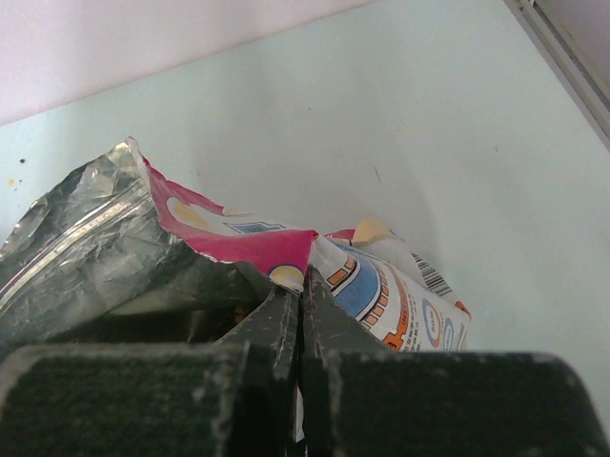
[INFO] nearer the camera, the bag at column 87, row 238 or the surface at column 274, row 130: the bag at column 87, row 238
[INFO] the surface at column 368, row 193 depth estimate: 490 millimetres
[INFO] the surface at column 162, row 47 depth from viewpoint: 650 millimetres
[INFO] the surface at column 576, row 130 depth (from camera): 468 millimetres
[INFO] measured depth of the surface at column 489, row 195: 455 millimetres
